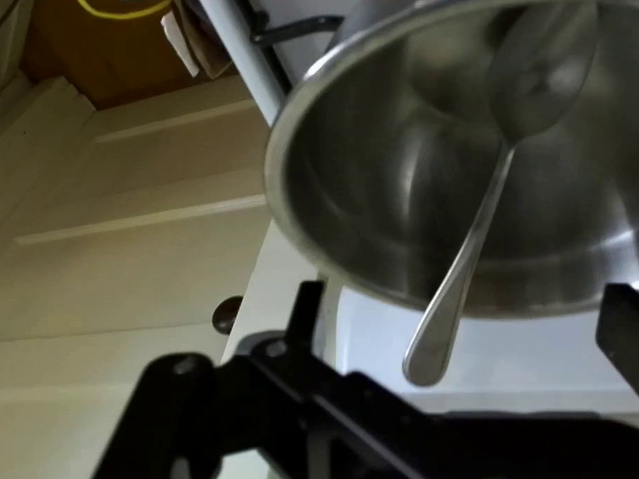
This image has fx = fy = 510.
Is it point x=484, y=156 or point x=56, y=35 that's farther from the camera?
point x=56, y=35
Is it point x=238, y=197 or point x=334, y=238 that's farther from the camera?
point x=238, y=197
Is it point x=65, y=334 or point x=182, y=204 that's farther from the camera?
point x=182, y=204
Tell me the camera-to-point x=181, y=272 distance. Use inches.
about 34.3 inches
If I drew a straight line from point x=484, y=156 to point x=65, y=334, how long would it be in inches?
about 33.2 inches
